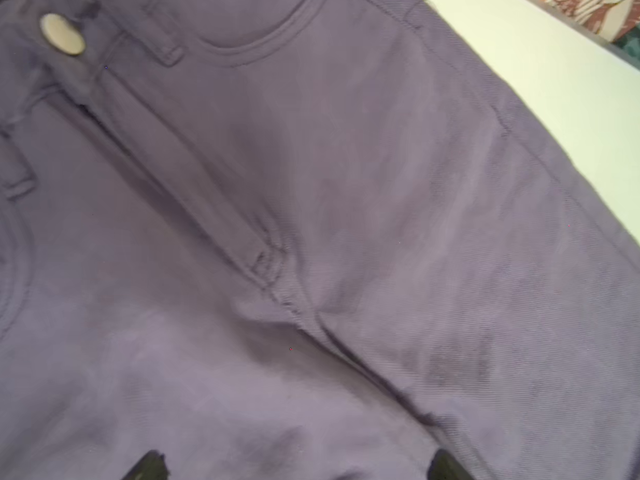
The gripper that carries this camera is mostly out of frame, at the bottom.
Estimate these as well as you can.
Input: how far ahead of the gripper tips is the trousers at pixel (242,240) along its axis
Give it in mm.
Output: 121 millimeters.
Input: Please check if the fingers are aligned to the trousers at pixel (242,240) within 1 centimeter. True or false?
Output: False.
